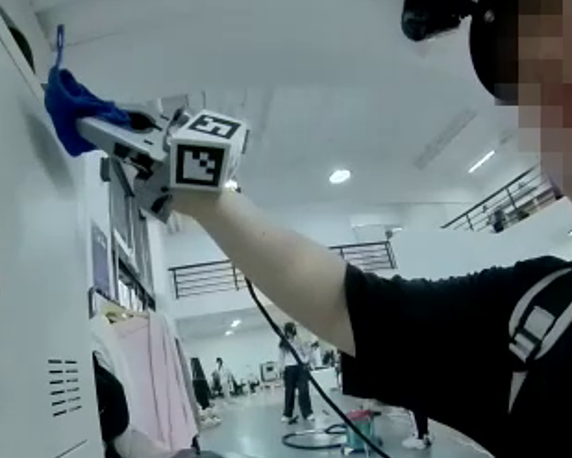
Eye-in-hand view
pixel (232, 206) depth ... 36 centimetres
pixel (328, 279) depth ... 37 centimetres
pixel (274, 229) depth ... 38 centimetres
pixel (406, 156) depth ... 627 centimetres
